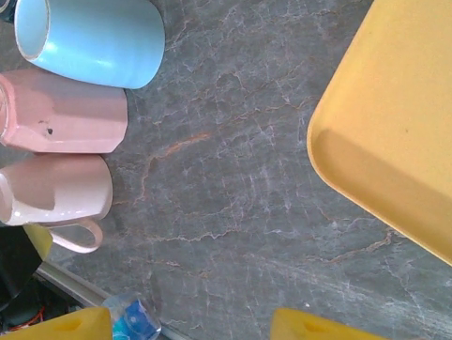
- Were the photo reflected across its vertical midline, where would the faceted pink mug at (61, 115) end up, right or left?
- right
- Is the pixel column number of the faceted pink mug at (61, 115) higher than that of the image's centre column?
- no
